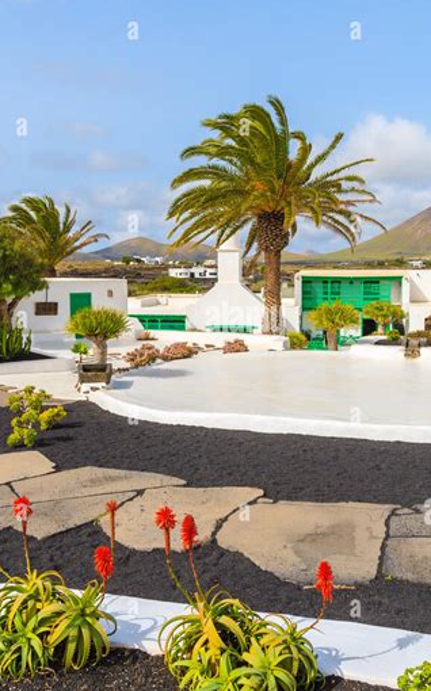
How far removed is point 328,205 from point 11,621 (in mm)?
21264

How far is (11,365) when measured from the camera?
14.3 metres

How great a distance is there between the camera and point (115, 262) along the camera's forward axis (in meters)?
80.1

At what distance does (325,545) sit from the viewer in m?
4.68

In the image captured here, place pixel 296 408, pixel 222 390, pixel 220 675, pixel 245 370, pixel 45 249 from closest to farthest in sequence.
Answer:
pixel 220 675 → pixel 296 408 → pixel 222 390 → pixel 245 370 → pixel 45 249

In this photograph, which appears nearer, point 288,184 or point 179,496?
point 179,496

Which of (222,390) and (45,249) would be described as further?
(45,249)

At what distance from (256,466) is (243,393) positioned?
4.07m

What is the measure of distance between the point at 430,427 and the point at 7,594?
5.57 m

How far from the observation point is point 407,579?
4105 millimetres

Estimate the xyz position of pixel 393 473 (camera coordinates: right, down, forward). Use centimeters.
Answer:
(166, 119, 644)

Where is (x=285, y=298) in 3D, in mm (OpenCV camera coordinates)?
(3434, -2297, 34325)

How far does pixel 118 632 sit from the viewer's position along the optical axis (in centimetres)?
332

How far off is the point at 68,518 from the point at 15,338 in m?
10.6

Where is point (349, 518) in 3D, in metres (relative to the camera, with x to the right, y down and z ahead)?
(1.00, 1.30, 5.22)

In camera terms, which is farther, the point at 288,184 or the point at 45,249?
the point at 45,249

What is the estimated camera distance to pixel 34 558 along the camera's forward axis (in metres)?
4.54

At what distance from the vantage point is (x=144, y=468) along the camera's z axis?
688 centimetres

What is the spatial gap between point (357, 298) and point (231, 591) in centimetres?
2933

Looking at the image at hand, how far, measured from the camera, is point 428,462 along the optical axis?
6815 millimetres

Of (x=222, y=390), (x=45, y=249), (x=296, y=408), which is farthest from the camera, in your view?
(x=45, y=249)

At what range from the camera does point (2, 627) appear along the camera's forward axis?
323cm

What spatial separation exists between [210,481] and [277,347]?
13.1 m
